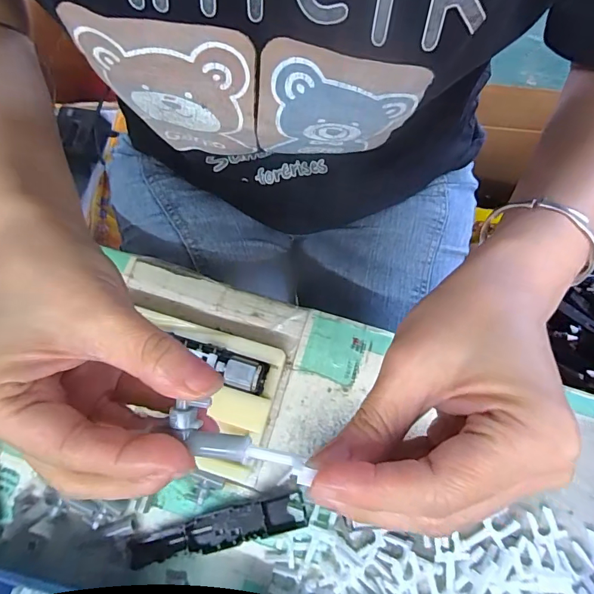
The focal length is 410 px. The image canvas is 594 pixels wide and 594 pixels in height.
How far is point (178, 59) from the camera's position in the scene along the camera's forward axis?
19.2 centimetres

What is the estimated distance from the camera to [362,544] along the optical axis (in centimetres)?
27.2

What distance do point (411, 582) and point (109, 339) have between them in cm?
24.6

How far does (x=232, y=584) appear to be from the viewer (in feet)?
0.889

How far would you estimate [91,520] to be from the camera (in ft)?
0.901

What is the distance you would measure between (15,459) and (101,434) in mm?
216

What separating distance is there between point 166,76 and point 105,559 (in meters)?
0.299

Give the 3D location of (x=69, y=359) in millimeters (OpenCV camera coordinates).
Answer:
(-82, 23, 149)

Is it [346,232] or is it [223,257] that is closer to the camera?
[223,257]

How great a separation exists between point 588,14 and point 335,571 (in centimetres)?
33.6

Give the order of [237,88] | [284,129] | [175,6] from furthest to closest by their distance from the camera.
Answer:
[284,129] → [237,88] → [175,6]

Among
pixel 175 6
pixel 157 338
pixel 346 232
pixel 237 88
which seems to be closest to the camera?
pixel 157 338

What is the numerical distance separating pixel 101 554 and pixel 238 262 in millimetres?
236

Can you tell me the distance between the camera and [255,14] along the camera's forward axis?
0.582 feet

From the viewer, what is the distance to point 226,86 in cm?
20.2

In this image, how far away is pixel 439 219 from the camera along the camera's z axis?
0.394 m

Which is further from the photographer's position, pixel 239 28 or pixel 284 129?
pixel 284 129

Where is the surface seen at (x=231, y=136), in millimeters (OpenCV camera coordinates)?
(-38, -93, 239)

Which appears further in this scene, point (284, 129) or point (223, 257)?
point (223, 257)

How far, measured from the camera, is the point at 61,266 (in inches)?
5.97

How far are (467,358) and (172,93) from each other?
18.5 cm

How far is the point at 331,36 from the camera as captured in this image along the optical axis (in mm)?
180

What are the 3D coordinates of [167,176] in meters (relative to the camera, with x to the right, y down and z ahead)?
(-0.119, -0.111, 0.383)
